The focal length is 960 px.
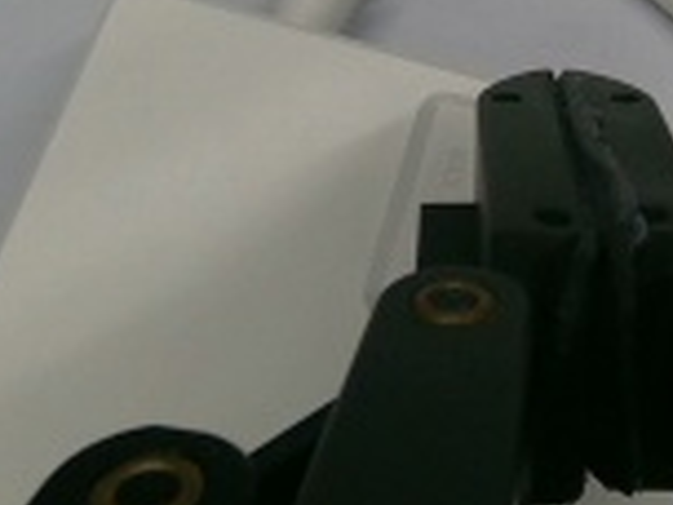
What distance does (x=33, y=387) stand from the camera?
11.5 centimetres

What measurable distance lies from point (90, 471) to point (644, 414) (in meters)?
0.042

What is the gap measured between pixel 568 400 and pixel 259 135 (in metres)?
0.056

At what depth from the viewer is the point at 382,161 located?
0.389 ft

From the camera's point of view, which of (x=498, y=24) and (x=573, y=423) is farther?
(x=498, y=24)

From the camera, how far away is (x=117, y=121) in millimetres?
122

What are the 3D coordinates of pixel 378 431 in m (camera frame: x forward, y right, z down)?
(0.063, 0.003, 0.011)

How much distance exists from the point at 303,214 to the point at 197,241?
0.013 meters

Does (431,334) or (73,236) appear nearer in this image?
(431,334)

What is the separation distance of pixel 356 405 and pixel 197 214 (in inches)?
2.30

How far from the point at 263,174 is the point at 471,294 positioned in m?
0.050

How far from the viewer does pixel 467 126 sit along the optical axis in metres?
0.118

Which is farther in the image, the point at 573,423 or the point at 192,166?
the point at 192,166

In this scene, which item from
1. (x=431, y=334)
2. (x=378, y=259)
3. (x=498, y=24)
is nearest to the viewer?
(x=431, y=334)

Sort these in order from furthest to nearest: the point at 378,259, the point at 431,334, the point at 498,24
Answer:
the point at 498,24
the point at 378,259
the point at 431,334

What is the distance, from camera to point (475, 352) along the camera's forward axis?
0.225 feet

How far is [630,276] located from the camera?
76 millimetres

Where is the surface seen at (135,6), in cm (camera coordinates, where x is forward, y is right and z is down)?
(12.6, -2.5, -3.2)

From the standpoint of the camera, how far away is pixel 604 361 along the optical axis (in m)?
0.080

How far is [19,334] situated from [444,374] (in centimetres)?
6.6

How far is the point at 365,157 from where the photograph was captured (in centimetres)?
11.9

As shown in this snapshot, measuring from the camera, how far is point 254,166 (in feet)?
0.393

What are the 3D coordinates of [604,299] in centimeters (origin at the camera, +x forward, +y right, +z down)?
(8.0, 2.3, 0.4)
